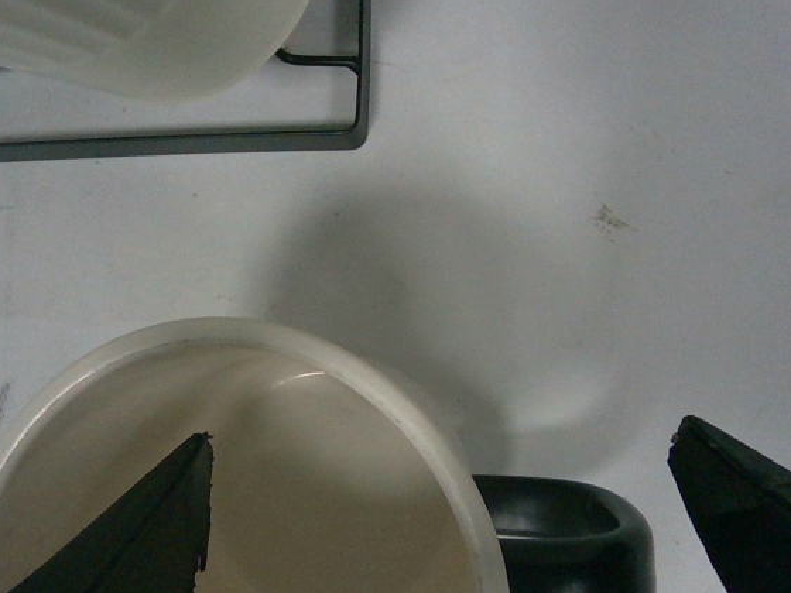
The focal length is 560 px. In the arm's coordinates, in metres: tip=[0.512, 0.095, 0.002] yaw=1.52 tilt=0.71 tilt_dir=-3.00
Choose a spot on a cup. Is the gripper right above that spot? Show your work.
Cup: at (345, 528)
Going straight down, the gripper lands at: (416, 436)
Error right in the image: about -0.025 m
Error up in the image: about -0.030 m
Image right, in the arm's axes = (cos(yaw), sin(yaw)) = (cos(1.52), sin(1.52)) = (0.051, 0.999)
Image up, in the arm's axes = (-sin(yaw), cos(yaw)) = (-0.999, 0.051)
Move = error right * image right + error up * image up = -0.025 * (0.051, 0.999) + (-0.030) * (-0.999, 0.051) = (0.029, -0.027) m
Target = tip + move = (0.512, 0.095) + (0.029, -0.027) = (0.541, 0.068) m
Length of the move = sqrt(0.029^2 + (-0.027)^2) = 0.040 m
Lined up (within 0.02 m)? 0.040 >= 0.02, so no
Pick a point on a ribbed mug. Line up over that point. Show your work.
Ribbed mug: at (117, 21)
Going straight down, the gripper lands at: (416, 436)
Error right in the image: about -0.043 m
Error up in the image: about 0.062 m
Image right, in the arm's axes = (cos(yaw), sin(yaw)) = (cos(1.52), sin(1.52)) = (0.051, 0.999)
Image up, in the arm's axes = (-sin(yaw), cos(yaw)) = (-0.999, 0.051)
Move = error right * image right + error up * image up = -0.043 * (0.051, 0.999) + 0.062 * (-0.999, 0.051) = (-0.064, -0.040) m
Target = tip + move = (0.512, 0.095) + (-0.064, -0.040) = (0.448, 0.055) m
Length of the move = sqrt((-0.064)^2 + (-0.040)^2) = 0.075 m
Lined up before moving (within 0.02 m)? 0.075 >= 0.02, so no
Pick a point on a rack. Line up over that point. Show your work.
Rack: at (204, 143)
Going straight down, the gripper lands at: (416, 436)
Error right in the image: about -0.077 m
Error up in the image: about 0.092 m
Image right, in the arm's axes = (cos(yaw), sin(yaw)) = (cos(1.52), sin(1.52)) = (0.051, 0.999)
Image up, in the arm's axes = (-sin(yaw), cos(yaw)) = (-0.999, 0.051)
Move = error right * image right + error up * image up = -0.077 * (0.051, 0.999) + 0.092 * (-0.999, 0.051) = (-0.096, -0.072) m
Target = tip + move = (0.512, 0.095) + (-0.096, -0.072) = (0.416, 0.023) m
Length of the move = sqrt((-0.096)^2 + (-0.072)^2) = 0.120 m
Lined up before moving (within 0.02 m)? 0.120 >= 0.02, so no
